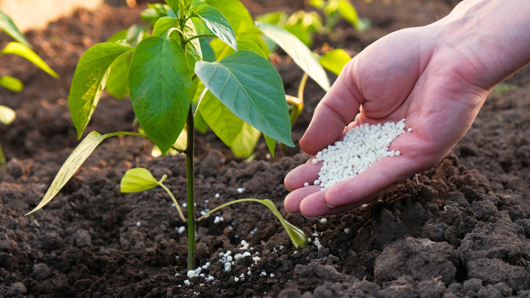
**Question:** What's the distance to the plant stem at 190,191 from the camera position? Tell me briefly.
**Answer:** Relative to the camera, the plant stem at 190,191 sits at a depth of 437 millimetres.

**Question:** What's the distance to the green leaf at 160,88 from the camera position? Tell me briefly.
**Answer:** Relative to the camera, the green leaf at 160,88 sits at a depth of 375 millimetres.

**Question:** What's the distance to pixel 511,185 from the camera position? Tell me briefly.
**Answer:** Relative to the camera, pixel 511,185 sits at a depth of 536 millimetres.

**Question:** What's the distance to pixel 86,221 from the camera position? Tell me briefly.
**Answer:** Relative to the camera, pixel 86,221 sits at a depth of 545 millimetres.

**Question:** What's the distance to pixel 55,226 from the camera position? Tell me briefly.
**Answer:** Relative to the camera, pixel 55,226 sits at a depth of 527 millimetres.

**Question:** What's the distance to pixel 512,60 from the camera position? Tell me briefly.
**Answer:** Relative to the camera, pixel 512,60 sits at a depth of 455 millimetres.

